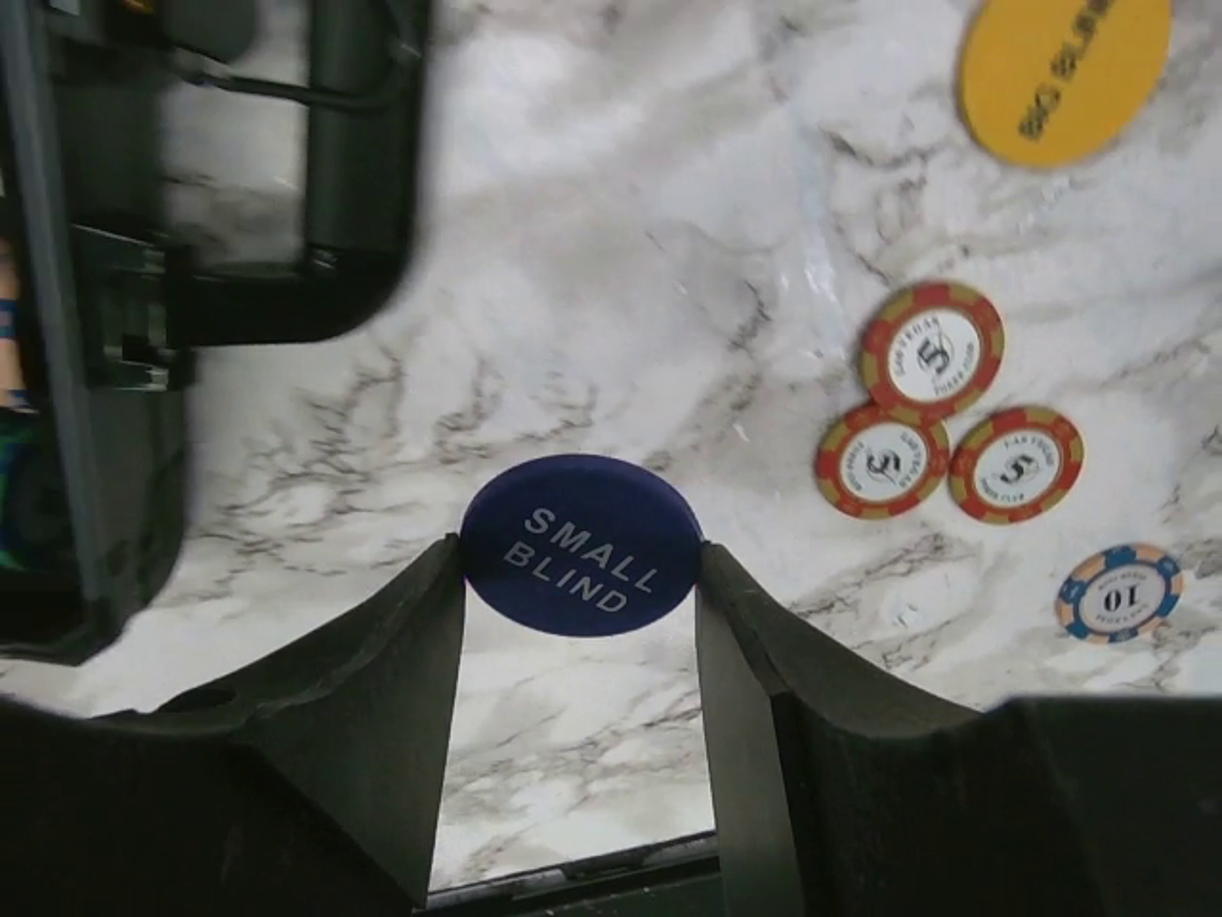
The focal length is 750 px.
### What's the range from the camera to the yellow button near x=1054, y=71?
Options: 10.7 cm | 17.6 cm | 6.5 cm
17.6 cm

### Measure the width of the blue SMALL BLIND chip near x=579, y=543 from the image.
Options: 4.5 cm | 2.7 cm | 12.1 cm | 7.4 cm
4.5 cm

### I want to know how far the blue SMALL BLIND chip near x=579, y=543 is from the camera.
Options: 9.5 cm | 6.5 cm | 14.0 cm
14.0 cm

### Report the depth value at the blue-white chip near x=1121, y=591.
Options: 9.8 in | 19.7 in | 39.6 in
9.8 in

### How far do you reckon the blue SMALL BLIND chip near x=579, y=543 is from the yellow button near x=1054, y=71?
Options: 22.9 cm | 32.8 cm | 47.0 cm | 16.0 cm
16.0 cm

